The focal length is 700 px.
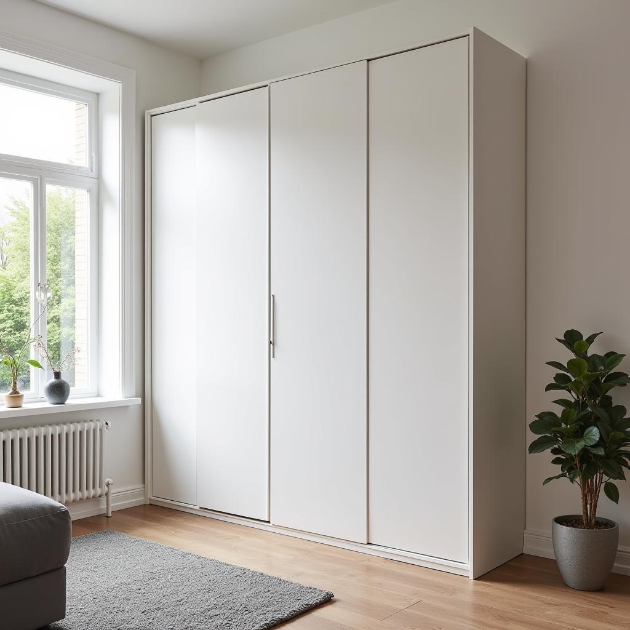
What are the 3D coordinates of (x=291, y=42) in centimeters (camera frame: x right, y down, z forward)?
(-14, -165, 423)

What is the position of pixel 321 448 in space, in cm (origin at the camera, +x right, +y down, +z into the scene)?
(3, 68, 354)

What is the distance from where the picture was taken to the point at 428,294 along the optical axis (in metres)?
3.18

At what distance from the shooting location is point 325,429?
3.53m

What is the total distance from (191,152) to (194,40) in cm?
78

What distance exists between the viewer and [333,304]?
3.49 metres

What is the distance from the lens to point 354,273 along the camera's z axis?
135 inches

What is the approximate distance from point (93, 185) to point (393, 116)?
203 centimetres

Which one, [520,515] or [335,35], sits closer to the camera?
[520,515]

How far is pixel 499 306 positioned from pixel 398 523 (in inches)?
44.0

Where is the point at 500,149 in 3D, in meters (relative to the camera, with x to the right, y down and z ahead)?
(0.85, -0.76, 3.19)

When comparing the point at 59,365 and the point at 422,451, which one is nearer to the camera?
the point at 422,451

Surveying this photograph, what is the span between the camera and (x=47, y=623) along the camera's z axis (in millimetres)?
2430

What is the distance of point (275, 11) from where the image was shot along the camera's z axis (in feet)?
12.9

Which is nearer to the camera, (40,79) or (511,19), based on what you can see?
(511,19)

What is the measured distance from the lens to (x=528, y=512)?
3.39 m

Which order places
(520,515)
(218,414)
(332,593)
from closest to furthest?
1. (332,593)
2. (520,515)
3. (218,414)

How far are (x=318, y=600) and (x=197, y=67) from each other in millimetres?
3505

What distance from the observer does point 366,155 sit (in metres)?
3.37

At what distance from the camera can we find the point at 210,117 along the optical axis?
159 inches

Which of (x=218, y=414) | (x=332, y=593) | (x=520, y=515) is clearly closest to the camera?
(x=332, y=593)

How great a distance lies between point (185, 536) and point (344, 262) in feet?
5.40

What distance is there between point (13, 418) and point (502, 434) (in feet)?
8.34
